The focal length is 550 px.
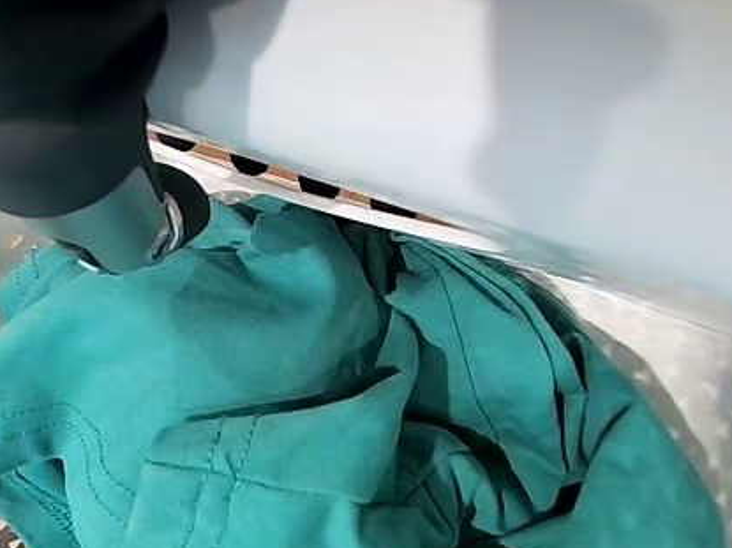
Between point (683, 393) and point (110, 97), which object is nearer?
point (110, 97)

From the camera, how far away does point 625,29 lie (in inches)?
2.34

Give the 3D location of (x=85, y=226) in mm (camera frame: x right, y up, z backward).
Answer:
(-39, 7, -72)

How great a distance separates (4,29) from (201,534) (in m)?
0.110

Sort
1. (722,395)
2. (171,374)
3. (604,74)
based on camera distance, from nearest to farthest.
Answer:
(604,74)
(171,374)
(722,395)

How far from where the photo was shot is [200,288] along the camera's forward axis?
0.440ft

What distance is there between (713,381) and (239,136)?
0.159m

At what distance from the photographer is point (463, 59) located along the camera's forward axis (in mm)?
64

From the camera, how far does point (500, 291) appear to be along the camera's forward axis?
155mm

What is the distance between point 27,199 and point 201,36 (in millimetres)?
32

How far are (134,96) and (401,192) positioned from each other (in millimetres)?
37

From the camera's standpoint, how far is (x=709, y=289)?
67 millimetres

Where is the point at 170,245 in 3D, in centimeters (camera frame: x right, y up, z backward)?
(-3.2, 0.5, -8.8)

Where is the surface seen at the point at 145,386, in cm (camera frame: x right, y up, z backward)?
(-5.4, -2.8, -13.1)

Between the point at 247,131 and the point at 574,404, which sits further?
the point at 574,404

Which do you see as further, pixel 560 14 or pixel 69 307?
pixel 69 307

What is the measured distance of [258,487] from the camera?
0.123 metres

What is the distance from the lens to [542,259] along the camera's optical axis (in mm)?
77

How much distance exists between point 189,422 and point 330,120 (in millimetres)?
85

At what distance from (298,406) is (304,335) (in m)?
0.017

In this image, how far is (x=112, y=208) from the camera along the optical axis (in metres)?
0.073

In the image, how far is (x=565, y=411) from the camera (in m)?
0.152

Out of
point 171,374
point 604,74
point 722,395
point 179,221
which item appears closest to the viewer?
point 604,74
